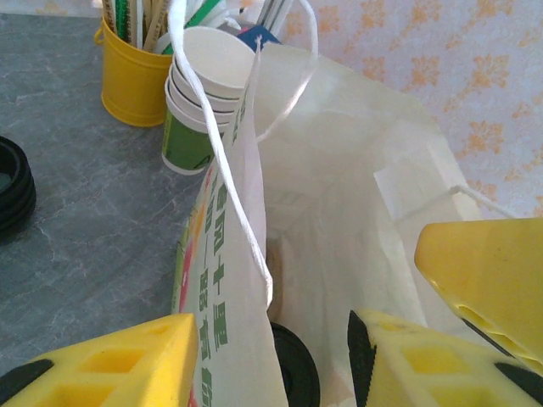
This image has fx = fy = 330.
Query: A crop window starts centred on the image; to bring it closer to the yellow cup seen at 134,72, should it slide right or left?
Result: left
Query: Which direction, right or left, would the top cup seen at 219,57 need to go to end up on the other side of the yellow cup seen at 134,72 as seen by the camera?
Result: left
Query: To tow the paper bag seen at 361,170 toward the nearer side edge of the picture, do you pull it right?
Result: yes
